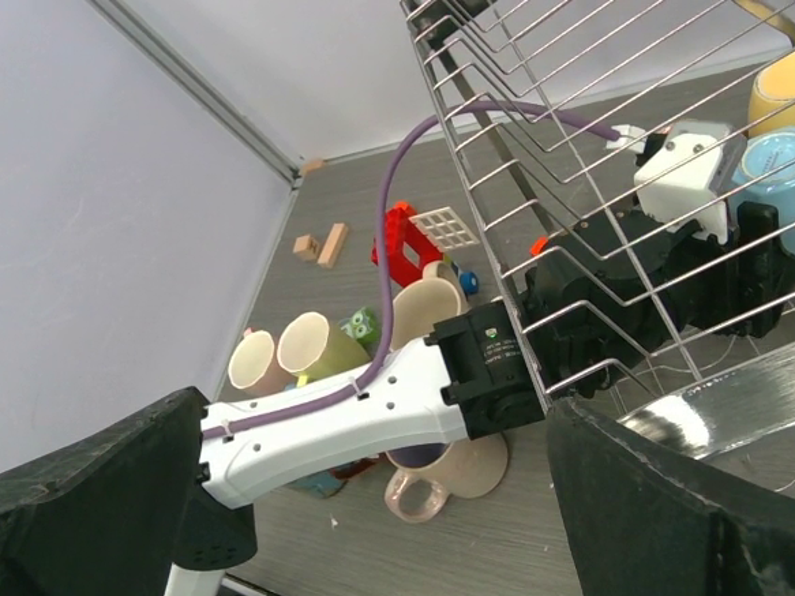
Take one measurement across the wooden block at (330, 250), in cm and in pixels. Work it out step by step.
True span ≈ 7.7 cm
Edges: (324, 266), (342, 223)
Span in the image = √((342 − 324)² + (266 − 223)²) = 47 px
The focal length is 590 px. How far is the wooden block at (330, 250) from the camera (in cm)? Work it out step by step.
Depth = focal length × true span ÷ span in the image = 590 × 7.7 ÷ 47 = 96.7 cm
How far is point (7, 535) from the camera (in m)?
0.072
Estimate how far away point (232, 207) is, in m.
1.098
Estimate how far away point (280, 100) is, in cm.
101.2
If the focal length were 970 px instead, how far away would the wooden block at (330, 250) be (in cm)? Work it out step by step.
Depth = focal length × true span ÷ span in the image = 970 × 7.7 ÷ 47 = 158.9 cm
